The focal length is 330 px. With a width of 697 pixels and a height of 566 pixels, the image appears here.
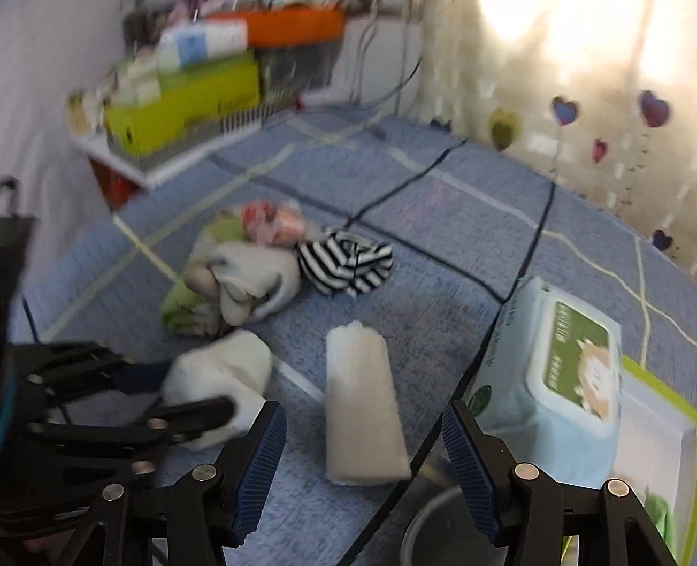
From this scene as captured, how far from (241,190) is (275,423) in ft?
1.059

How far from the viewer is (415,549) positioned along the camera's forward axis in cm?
10.3

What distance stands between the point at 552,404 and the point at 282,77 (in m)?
0.722

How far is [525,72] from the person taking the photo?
38.4 centimetres

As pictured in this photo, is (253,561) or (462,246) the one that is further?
(462,246)

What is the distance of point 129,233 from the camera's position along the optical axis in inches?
12.49

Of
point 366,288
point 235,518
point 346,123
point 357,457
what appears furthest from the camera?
point 346,123

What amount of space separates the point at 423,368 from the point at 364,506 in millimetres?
102

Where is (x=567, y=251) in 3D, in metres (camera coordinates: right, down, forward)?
(0.254, -0.044, 0.323)

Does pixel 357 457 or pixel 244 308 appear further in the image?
pixel 244 308

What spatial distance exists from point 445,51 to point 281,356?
52.8 centimetres

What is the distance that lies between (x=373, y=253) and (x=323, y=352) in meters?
0.081

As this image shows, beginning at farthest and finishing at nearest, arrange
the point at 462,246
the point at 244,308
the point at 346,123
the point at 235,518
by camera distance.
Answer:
1. the point at 346,123
2. the point at 462,246
3. the point at 244,308
4. the point at 235,518

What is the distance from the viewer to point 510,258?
0.305 metres

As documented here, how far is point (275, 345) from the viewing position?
230mm

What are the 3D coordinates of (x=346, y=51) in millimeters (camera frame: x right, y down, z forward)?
(-10, -535, 621)

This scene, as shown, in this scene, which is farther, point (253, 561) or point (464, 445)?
point (253, 561)

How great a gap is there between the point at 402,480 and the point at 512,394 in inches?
3.29

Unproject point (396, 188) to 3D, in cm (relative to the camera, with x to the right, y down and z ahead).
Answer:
(5.5, -11.2, 37.3)

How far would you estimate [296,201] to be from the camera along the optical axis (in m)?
0.348

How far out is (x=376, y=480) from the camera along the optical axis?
159 mm

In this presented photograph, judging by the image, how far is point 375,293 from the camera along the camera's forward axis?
0.268 meters

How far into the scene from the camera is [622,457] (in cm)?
16.5
